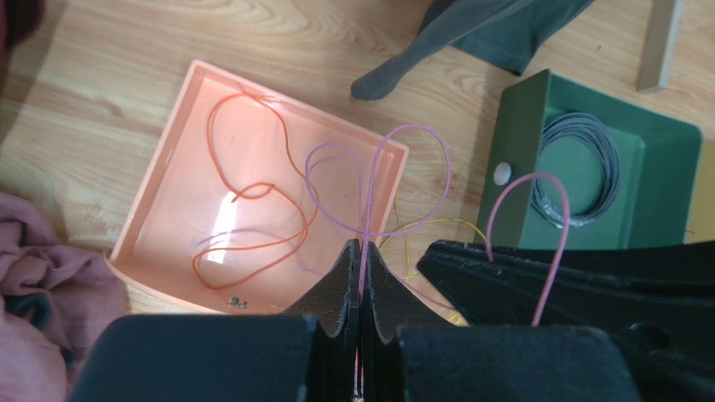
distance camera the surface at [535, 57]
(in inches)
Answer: About 14.9 inches.
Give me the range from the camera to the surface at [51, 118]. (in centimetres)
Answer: About 27.5 centimetres.
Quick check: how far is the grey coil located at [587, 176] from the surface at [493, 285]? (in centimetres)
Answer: About 33.8 centimetres.
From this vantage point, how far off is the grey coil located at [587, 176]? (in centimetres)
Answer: About 39.5 centimetres.
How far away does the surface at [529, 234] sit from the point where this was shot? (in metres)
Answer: About 0.378 metres.
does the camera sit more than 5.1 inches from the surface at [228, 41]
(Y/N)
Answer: Y.
